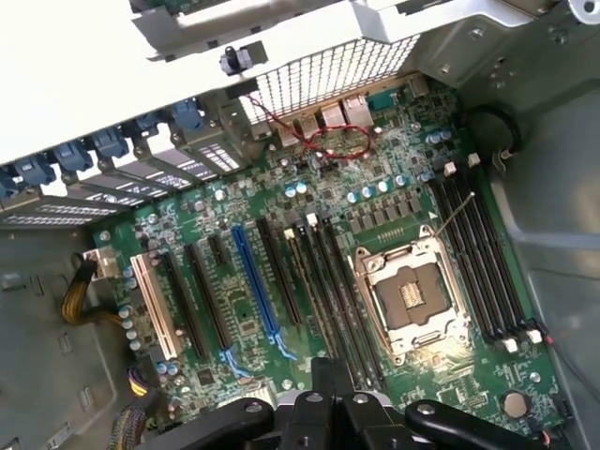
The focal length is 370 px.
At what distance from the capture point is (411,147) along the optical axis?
0.991 feet

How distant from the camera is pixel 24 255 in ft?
0.764

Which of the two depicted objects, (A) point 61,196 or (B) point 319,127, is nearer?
(A) point 61,196

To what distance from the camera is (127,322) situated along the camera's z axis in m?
0.294

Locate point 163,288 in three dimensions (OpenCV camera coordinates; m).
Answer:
(-0.111, 0.048, 0.302)

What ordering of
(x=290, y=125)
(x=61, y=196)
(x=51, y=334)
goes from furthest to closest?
(x=290, y=125) > (x=51, y=334) > (x=61, y=196)

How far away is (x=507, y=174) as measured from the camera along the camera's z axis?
11.09 inches

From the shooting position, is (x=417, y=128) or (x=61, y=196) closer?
(x=61, y=196)

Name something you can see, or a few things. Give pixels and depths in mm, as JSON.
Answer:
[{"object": "socket", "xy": [412, 295], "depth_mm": 300}]

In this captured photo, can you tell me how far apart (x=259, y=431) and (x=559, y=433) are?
335 mm

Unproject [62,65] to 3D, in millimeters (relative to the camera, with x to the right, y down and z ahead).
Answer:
(-203, -141, 313)

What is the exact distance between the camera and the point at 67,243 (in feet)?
0.917

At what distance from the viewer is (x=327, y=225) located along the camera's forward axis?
294 millimetres

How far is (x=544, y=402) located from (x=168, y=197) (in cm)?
35.3

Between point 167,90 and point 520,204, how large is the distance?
0.260 metres

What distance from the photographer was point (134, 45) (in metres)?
0.314

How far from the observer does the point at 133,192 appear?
25.7 centimetres

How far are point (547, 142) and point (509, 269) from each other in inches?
4.59
